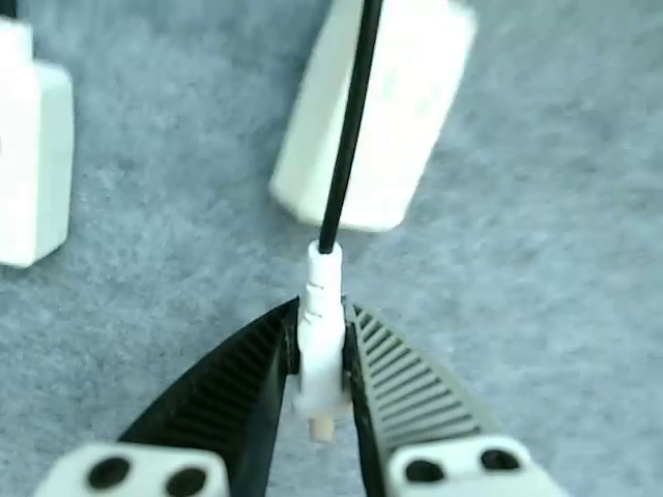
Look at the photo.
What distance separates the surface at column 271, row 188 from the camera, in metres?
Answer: 0.132 m
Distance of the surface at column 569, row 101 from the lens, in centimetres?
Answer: 11.9 cm
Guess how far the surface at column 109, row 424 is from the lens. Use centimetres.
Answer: 17.4 cm
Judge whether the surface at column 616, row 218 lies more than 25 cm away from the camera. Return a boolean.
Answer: false
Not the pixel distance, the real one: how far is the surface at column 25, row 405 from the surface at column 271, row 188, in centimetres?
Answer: 12.6 cm
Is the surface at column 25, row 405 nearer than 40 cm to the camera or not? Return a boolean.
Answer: true
